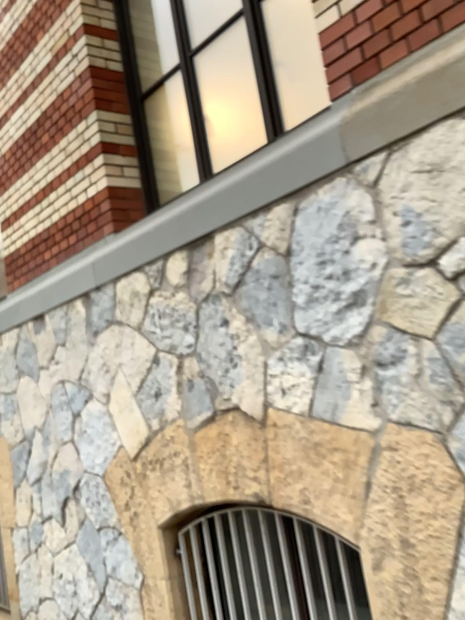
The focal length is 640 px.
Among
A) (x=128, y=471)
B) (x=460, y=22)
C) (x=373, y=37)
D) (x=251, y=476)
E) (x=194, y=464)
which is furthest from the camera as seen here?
(x=128, y=471)

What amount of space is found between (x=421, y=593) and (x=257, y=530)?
36.3 inches

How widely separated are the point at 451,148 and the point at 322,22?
33.5 inches

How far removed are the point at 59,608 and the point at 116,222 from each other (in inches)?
100

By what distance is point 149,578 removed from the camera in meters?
3.39

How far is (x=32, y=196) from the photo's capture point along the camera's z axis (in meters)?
4.61

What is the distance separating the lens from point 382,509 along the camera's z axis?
2.24 m

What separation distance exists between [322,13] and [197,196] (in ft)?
3.23

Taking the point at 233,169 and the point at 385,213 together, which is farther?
the point at 233,169

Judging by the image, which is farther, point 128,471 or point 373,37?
point 128,471

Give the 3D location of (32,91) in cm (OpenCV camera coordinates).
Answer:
(-143, -157, 456)

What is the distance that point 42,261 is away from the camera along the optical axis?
4594 mm

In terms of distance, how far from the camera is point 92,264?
12.3 feet

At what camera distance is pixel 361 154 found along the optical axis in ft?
7.33

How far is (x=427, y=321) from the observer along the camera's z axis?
207 cm

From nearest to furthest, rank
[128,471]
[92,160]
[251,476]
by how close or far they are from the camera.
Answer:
[251,476], [128,471], [92,160]

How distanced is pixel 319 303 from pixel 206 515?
133 cm

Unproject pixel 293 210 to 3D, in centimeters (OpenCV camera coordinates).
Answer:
(24, -39, 251)

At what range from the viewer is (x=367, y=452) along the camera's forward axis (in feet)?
7.49

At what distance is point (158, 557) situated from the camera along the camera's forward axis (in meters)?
3.34

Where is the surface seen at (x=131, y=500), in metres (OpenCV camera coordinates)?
(-0.54, 1.02, 3.49)

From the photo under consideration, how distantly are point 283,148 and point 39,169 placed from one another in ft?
8.30

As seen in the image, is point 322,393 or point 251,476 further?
point 251,476
